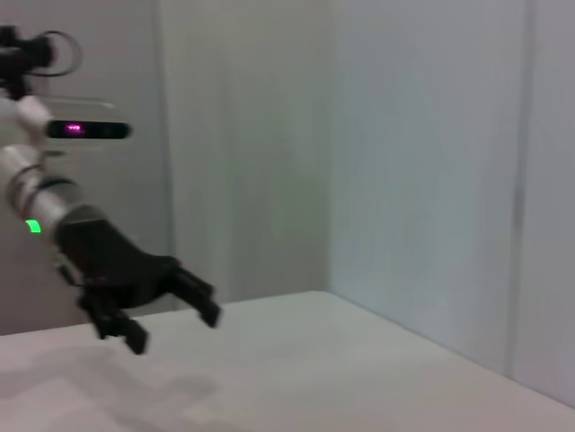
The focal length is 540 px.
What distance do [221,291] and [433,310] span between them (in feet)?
3.546

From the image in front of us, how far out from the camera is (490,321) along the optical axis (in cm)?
64.9

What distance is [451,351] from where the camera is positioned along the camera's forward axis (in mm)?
704

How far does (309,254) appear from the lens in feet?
4.189

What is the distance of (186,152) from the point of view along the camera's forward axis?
1.892 meters

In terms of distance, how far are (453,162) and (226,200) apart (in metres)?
1.044

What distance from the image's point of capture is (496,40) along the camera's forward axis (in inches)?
24.29

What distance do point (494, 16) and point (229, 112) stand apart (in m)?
1.060

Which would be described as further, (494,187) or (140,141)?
(140,141)

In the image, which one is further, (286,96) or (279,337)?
(286,96)

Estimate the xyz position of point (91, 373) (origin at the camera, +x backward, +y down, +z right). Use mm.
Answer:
(-611, 174, -225)

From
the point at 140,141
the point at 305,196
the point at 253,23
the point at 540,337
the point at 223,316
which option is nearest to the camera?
the point at 540,337

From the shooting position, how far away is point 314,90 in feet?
4.043

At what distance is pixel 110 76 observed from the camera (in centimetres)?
180.9

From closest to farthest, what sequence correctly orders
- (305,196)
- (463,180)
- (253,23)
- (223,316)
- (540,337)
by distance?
(540,337)
(463,180)
(223,316)
(305,196)
(253,23)

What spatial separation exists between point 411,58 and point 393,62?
0.120ft

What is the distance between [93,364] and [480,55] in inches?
22.55

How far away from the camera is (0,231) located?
1.669 meters

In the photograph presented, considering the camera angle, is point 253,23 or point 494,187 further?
point 253,23

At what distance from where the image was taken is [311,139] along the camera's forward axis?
1246mm

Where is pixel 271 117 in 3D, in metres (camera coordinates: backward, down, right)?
(-1.391, -0.256, -0.055)

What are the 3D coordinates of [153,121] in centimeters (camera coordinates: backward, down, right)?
(-192.4, -34.0, -49.4)

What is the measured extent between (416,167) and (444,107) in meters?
0.090
